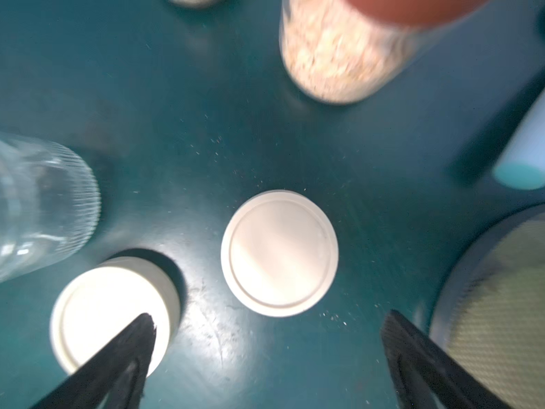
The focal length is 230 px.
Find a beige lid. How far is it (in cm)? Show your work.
Position in the image: (279, 251)
Opposite edges: (237, 299), (321, 210)
Apparent span = sqrt((321 - 237)^2 + (299 - 210)^2) = 122 px
True span: about 8.1 cm
Depth = focal length * true span / apparent span = 230 * 8.1 / 122 = 15.3 cm
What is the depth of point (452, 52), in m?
0.17
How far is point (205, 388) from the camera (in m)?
0.18
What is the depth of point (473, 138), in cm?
17.5
